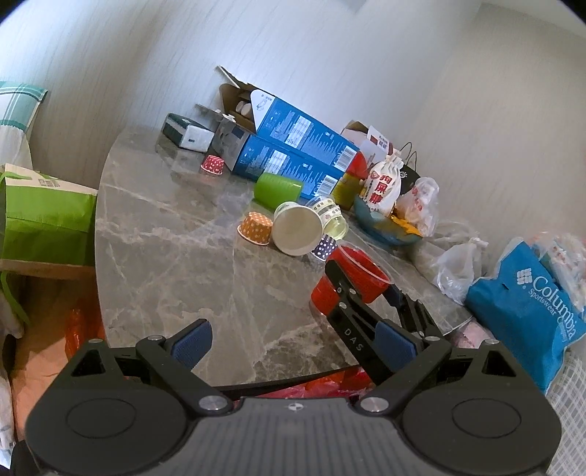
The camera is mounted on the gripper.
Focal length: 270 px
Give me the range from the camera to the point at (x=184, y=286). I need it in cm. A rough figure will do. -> 23
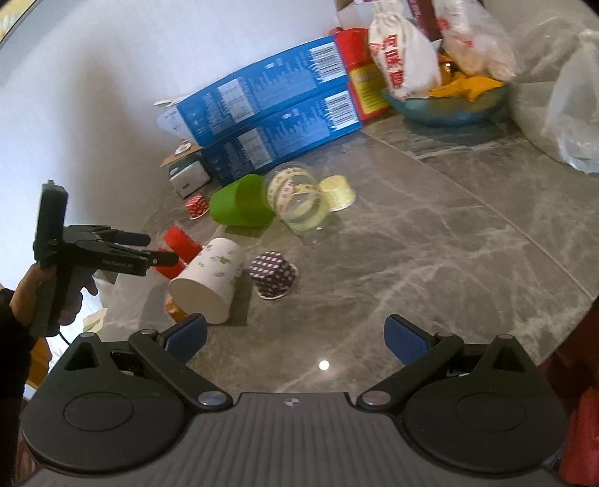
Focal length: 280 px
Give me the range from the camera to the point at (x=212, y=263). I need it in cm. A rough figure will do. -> 28
